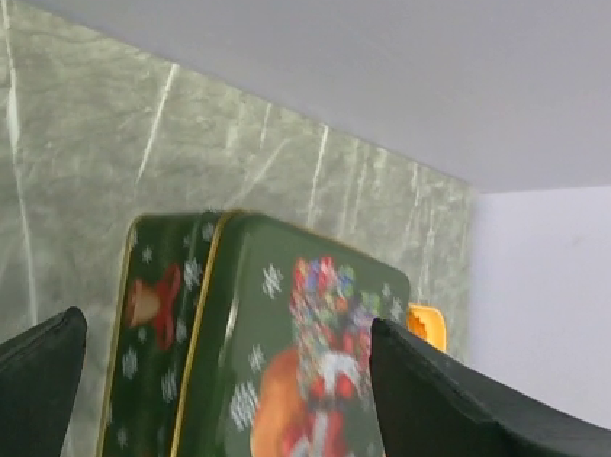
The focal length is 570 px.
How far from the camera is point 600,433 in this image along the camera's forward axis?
80 mm

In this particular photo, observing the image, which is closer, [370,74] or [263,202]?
[370,74]

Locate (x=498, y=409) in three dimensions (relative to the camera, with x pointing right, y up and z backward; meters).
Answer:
(0.029, -0.028, -0.087)

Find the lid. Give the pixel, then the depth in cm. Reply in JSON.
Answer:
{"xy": [308, 404], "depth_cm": 27.1}

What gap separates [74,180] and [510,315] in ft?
1.97

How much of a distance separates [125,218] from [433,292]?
39.2 cm

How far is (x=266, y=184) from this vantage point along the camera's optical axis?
0.35 meters

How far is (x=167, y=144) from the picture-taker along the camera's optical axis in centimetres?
28.5

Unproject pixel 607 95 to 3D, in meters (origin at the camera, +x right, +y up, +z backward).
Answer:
(0.178, 0.079, -0.358)

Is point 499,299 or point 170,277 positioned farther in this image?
point 499,299

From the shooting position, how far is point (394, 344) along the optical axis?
127 mm

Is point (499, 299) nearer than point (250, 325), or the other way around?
point (250, 325)

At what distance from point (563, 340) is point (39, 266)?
2.032 feet

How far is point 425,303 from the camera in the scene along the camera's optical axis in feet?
1.87

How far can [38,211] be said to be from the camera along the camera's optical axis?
224mm

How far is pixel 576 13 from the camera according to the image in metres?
0.25

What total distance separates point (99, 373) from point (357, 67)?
206 mm

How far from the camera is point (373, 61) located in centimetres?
30.6
